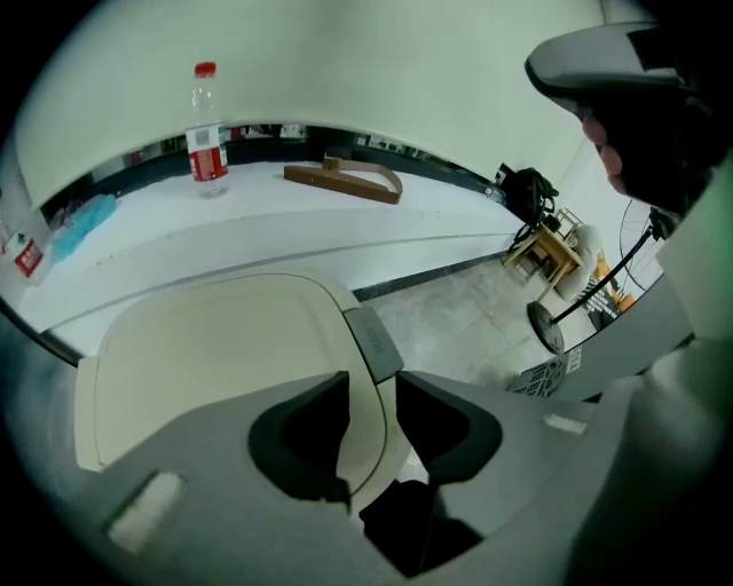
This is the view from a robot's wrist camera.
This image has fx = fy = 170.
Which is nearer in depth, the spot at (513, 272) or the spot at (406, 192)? spot at (406, 192)
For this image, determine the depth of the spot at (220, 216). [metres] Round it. 0.20
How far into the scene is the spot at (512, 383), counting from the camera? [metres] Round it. 0.55
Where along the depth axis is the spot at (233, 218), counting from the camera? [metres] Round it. 0.20
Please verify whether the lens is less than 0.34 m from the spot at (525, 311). no
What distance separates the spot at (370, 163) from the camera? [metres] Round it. 0.46
